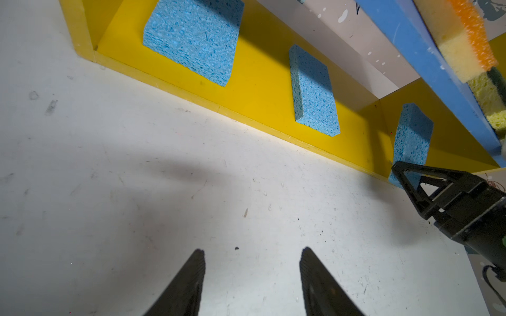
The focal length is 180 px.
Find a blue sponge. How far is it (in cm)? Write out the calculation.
Position in the image: (192, 29)
Edges: (145, 26), (236, 44)
Size in the image = √((236 - 145)² + (44 - 26)²) = 93 px
Real size ≈ 8.4 cm
Distance = focal length · real size / size in the image = 180 · 8.4 / 93 = 16.3 cm
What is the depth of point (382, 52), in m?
0.54
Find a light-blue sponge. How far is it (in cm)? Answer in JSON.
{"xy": [415, 127], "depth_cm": 27.2}
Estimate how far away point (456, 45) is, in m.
0.13
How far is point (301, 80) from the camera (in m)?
0.24
